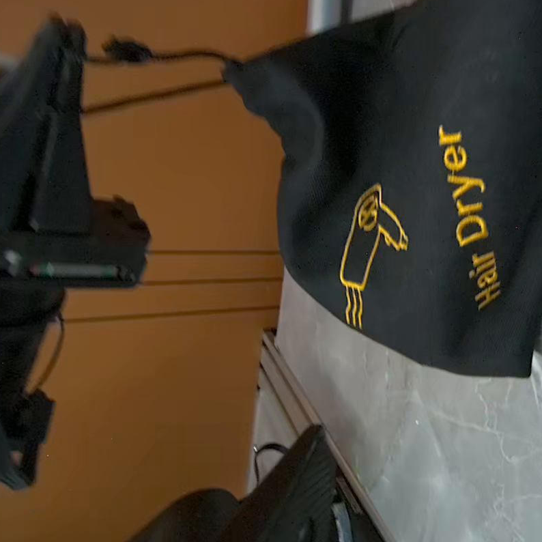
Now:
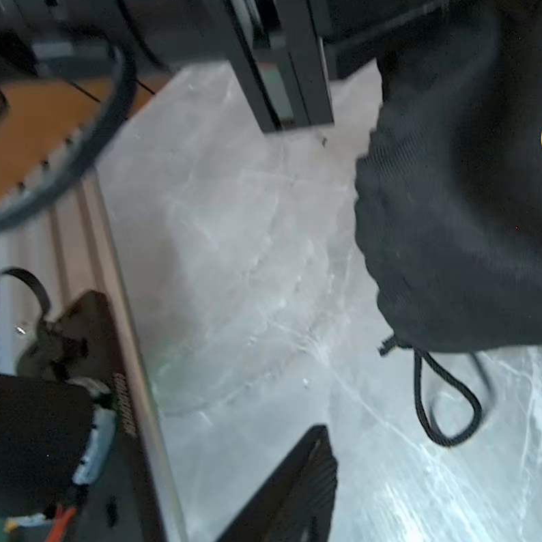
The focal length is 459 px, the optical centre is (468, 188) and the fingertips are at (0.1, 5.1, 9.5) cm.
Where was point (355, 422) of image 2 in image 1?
[448, 432]
